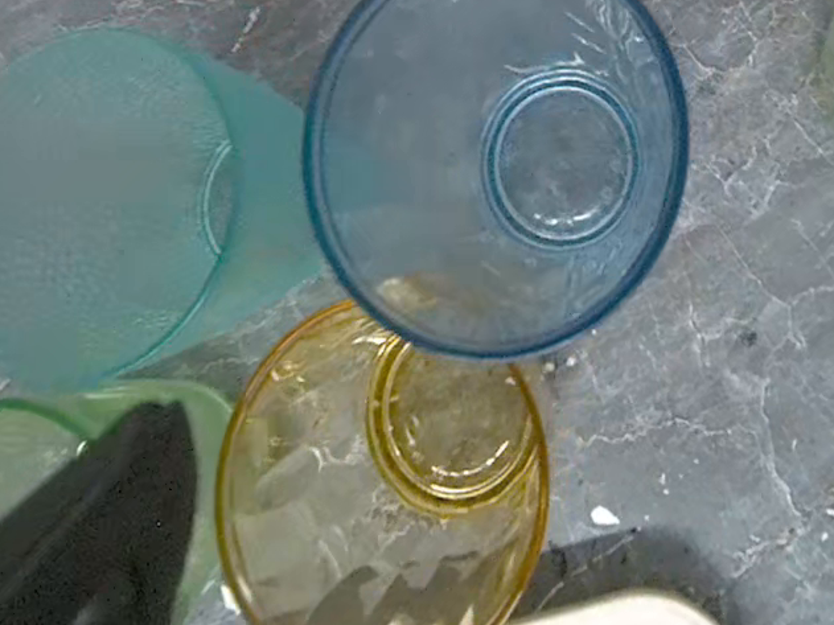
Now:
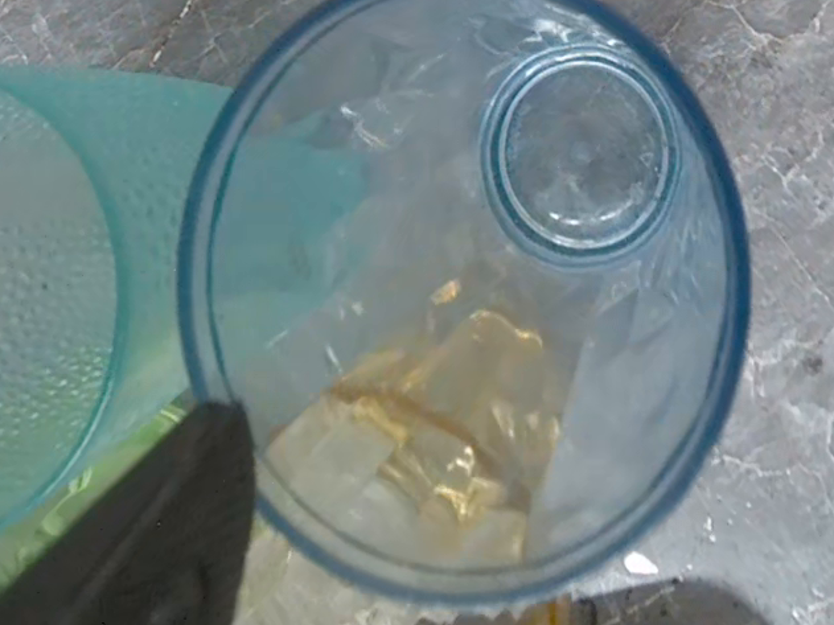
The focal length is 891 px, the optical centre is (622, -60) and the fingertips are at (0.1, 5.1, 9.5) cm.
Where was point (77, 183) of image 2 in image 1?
[213, 124]
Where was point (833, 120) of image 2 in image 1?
[764, 136]
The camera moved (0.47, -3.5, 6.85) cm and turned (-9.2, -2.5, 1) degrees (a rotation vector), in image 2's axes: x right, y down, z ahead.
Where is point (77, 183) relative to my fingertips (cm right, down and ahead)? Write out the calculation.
Same point in image 1: (213, 124)
Lens distortion: small
Corrected for the turn = (213, 124) rotated by (9.2, 2.5, -1) degrees = (269, -17)
Parallax in y = -17 - 183 = -200 px
Pixels from centre = -17 - (-60) = 43 px
Depth = (focal length * move down - pixels from centre * move ahead) / parallax = (891 * (-3.5) - 43 * 6.85) / (-200) = (-3118.5 - 294.55) / (-200) = -3413.05 / (-200) = 17.1 cm
Right of the camera ~ -10.5 cm
Down from the camera ~ 4.3 cm
From the fingertips = (right, down, depth) - fingertips = (-10.5, 4.3, 17.1) - (0.1, 5.1, 9.5) = (-10.6, -0.8, 7.6) cm
Is that point where the fingertips would close? no
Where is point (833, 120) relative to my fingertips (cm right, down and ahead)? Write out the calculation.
Same point in image 1: (764, 136)
Lens distortion: small
Corrected for the turn = (764, 136) rotated by (9.2, 2.5, -1) degrees = (803, -12)
Parallax in y = -12 - 120 = -132 px
Pixels from centre = -12 - (-60) = 48 px
Depth = (focal length * move down - pixels from centre * move ahead) / parallax = (891 * (-3.5) - 48 * 6.85) / (-132) = (-3118.5 - 328.8) / (-132) = -3447.3 / (-132) = 26.1 cm
Right of the camera ~ 6.2 cm
Down from the camera ~ 4.9 cm
From the fingertips = (right, down, depth) - fingertips = (6.2, 4.9, 26.1) - (0.1, 5.1, 9.5) = (6.1, -0.2, 16.6) cm
Is that point where the fingertips would close? no
